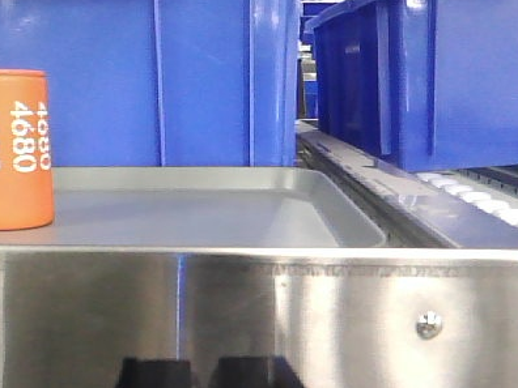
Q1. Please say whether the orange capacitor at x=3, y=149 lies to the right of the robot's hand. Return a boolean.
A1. False

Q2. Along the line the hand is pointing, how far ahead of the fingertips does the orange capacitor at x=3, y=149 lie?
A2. Approximately 219 millimeters

